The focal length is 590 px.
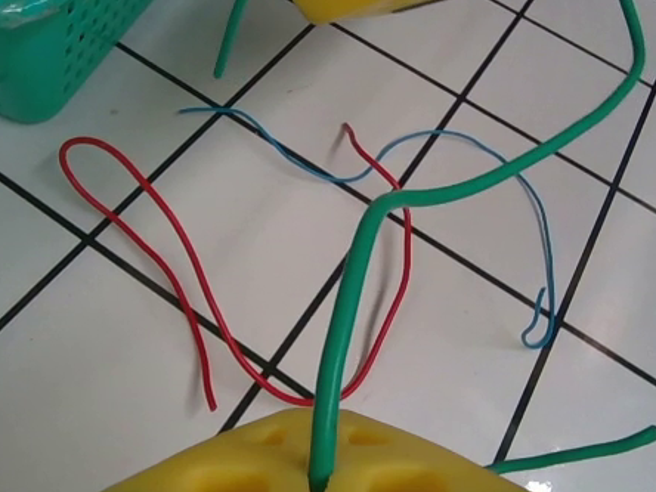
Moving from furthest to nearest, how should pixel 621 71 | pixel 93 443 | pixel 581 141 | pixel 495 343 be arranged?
1. pixel 621 71
2. pixel 581 141
3. pixel 495 343
4. pixel 93 443

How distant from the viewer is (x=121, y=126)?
290mm

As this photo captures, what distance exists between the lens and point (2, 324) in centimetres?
23.3

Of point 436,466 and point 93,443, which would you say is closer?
point 436,466

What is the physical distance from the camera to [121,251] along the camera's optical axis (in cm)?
25.8

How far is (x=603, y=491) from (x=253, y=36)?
0.290 meters

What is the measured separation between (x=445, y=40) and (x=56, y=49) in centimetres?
23.4

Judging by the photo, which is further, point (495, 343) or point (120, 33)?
point (120, 33)

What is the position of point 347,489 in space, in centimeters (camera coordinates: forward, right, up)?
(6.9, 0.2, -2.8)

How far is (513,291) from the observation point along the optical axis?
0.288m

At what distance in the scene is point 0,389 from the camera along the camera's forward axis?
22.2 cm

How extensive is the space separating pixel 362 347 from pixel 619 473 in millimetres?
121

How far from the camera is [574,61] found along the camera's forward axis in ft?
1.255

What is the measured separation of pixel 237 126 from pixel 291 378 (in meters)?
0.136

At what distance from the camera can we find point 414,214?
0.979 ft

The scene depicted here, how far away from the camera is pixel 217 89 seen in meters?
0.313

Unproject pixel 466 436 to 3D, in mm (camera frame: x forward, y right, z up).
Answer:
(250, 58, -80)

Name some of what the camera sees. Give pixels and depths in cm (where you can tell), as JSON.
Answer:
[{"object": "green cable", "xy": [491, 176]}, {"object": "red cable", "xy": [155, 259]}, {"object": "teal basket", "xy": [30, 45], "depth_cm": 22.0}, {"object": "thin blue cable", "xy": [545, 244]}]
